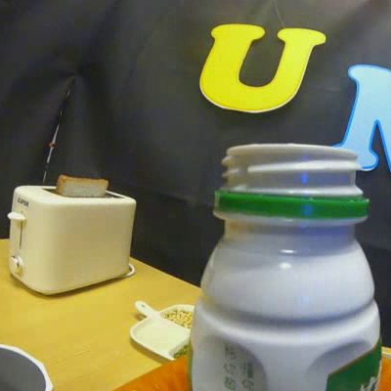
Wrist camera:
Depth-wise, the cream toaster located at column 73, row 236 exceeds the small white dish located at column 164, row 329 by 9 centimetres.
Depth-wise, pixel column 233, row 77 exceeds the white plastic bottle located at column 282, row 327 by 65 centimetres.
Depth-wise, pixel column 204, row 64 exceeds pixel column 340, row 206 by 68 centimetres.
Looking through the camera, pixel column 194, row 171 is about 74 centimetres away.
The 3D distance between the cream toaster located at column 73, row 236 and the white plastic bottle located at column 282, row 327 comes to 43 centimetres.
